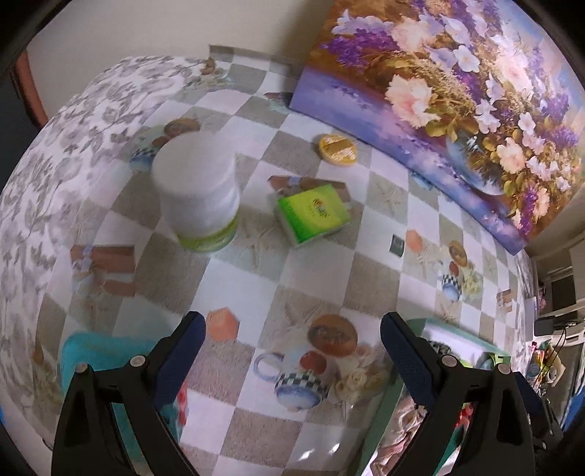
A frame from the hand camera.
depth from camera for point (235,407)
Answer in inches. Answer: approx. 6.3 inches
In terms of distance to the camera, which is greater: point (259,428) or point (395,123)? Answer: point (395,123)
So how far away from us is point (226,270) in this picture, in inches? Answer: approx. 7.7 inches
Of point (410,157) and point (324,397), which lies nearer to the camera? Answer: point (324,397)
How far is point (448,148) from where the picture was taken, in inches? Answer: approx. 9.8 inches
